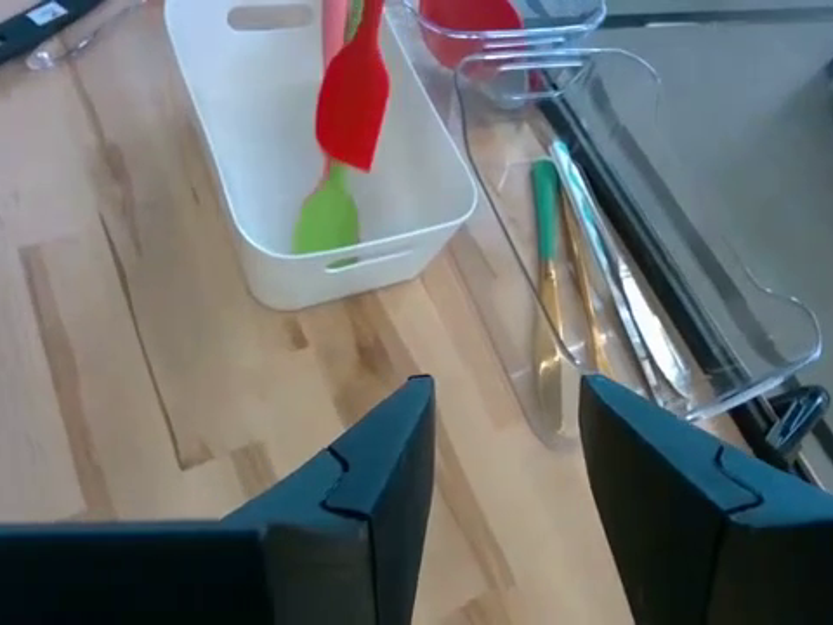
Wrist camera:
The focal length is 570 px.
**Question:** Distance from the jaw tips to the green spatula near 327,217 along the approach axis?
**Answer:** Around 25.9 cm

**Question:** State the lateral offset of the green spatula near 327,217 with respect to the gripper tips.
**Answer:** 10.0 cm left

